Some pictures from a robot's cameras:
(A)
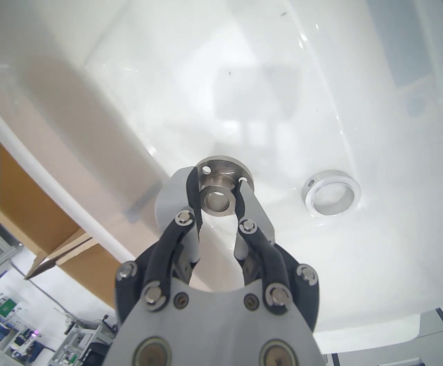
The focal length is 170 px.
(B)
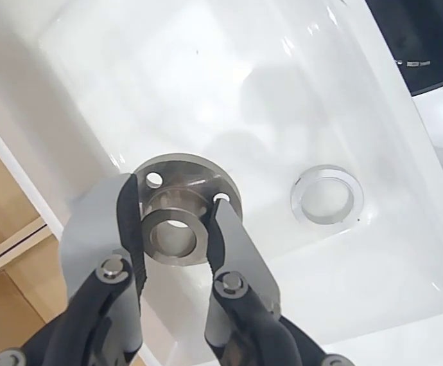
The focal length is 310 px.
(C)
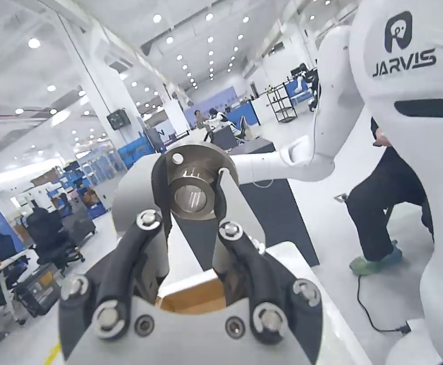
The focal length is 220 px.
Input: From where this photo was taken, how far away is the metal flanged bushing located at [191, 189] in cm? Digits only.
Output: 13.5
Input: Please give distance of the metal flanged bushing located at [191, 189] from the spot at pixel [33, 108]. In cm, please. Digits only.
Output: 802.0
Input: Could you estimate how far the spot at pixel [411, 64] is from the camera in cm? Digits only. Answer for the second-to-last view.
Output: 61.6
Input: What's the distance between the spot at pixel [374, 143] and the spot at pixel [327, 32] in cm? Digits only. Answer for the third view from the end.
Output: 9.8
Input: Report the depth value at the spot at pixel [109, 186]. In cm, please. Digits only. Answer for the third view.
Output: 589.3
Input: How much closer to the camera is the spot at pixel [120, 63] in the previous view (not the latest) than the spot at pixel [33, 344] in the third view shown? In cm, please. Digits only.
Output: 151.7
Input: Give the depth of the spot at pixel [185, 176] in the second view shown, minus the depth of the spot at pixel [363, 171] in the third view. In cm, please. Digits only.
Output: -233.7
